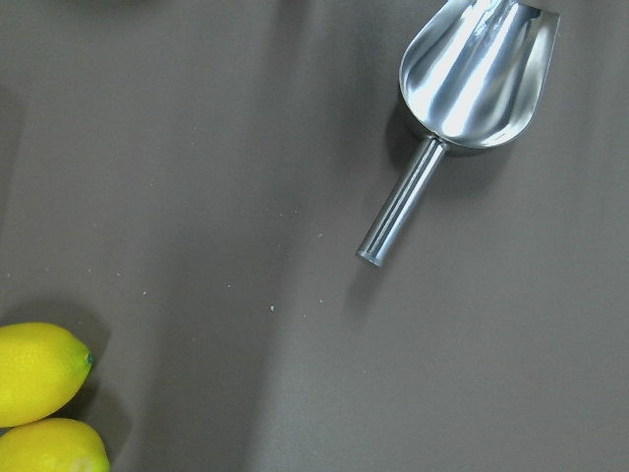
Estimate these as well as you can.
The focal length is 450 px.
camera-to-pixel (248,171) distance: 0.350m
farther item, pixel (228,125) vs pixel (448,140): pixel (228,125)
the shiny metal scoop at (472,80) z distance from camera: 0.326m
